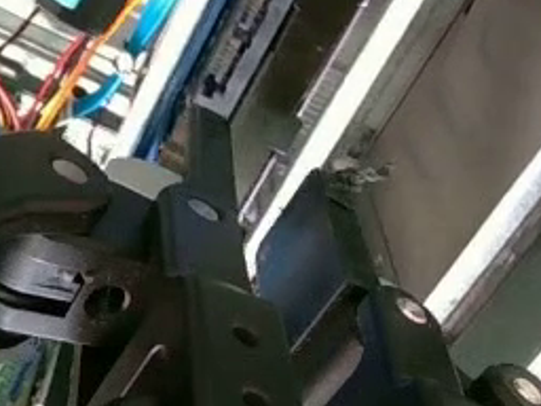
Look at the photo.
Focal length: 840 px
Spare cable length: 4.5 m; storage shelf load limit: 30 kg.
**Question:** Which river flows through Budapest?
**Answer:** The Danube flows through Budapest.

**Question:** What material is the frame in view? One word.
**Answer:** Metal

**Question:** Is the point located at (x=531, y=56) further away from the camera than the point located at (x=263, y=3)?
**Answer:** Yes

**Question:** Distance of the point located at (x=263, y=3) relative to the point located at (x=531, y=56), in centimetres?
**Answer:** Roughly 10.0 centimetres

**Question:** between pixel (x=303, y=85) and pixel (x=87, y=136) which is further from camera
**Answer:** Pixel (x=87, y=136)

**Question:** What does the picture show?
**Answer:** A black robotic gripper reaches toward a metal-framed piece of electronic equipment with colorful cables nearby.

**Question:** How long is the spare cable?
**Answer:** 4.5 m

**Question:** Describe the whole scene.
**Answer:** Black gripper parts with round metal fasteners fill the lower part of the view. Behind them are pale metal rails running diagonally and a dark board-like area. Red, orange and blue cables are bunched in the upper left corner.

